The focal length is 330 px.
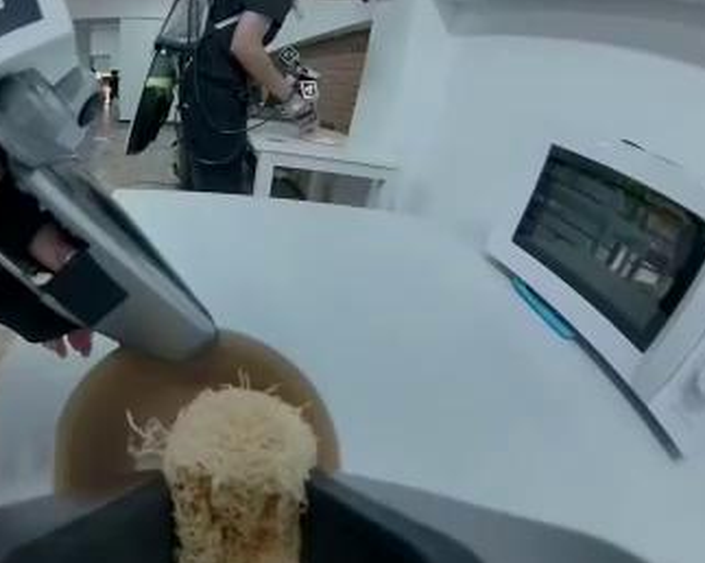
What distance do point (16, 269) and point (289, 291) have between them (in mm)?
271

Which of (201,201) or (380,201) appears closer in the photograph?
(201,201)

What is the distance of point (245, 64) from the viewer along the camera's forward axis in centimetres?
89.1

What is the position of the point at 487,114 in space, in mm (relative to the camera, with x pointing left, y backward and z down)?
(-517, -1191, -598)

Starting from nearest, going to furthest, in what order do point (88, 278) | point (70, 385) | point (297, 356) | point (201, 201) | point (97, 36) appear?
point (88, 278) → point (70, 385) → point (297, 356) → point (201, 201) → point (97, 36)

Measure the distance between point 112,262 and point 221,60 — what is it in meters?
1.111

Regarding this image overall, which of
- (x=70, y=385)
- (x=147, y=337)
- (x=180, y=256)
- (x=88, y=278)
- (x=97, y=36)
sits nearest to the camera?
(x=88, y=278)

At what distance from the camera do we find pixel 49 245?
0.245 ft

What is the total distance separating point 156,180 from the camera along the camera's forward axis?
257.0 cm

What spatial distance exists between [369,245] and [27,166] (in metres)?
0.459

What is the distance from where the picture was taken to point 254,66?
2.929 ft

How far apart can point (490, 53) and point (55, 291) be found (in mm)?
1506

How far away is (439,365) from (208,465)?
0.259m

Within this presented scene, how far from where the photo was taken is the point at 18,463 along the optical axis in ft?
0.335

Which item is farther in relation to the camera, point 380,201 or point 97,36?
point 97,36

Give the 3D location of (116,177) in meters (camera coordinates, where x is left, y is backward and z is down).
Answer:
(2.070, -2.431, -1.020)

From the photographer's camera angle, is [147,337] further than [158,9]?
No

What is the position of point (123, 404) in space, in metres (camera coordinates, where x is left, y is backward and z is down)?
(0.098, -0.114, 0.055)

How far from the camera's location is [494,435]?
259 mm

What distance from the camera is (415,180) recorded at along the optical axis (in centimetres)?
153.3

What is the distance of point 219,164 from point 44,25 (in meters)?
1.165

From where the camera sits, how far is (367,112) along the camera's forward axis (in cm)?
154.9

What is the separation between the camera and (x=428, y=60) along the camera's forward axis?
4.324 feet
